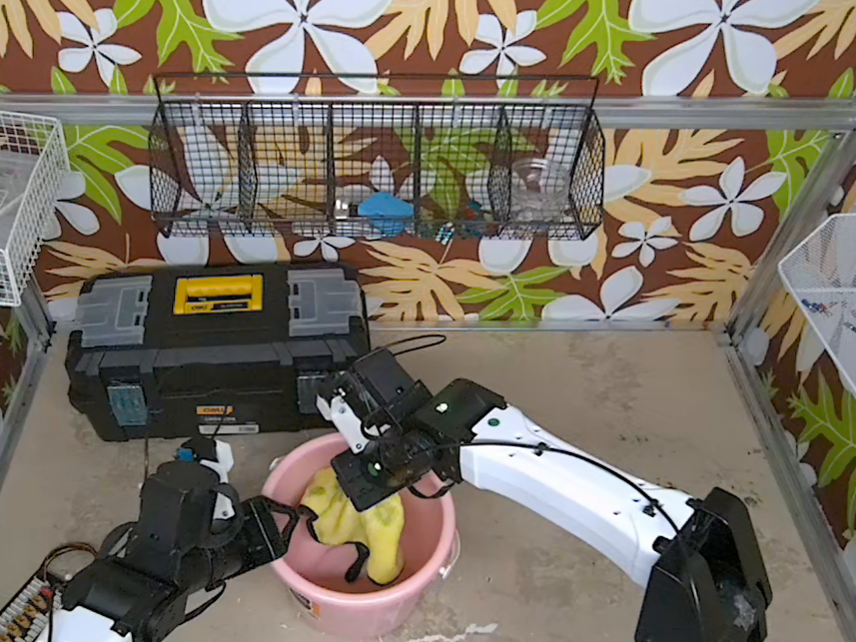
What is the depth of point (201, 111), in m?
0.934
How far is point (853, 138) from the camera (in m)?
0.971
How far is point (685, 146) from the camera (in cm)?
101.2
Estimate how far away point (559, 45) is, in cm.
90.1
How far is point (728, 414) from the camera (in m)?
1.134
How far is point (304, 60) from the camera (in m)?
0.915
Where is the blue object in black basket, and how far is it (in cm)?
(389, 212), 96.3 cm
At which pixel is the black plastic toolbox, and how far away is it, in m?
(201, 346), 0.966 m
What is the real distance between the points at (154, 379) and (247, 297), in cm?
17.6
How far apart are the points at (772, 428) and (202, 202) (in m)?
0.954
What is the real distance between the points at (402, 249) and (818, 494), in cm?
71.9
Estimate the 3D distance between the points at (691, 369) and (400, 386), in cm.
73.1
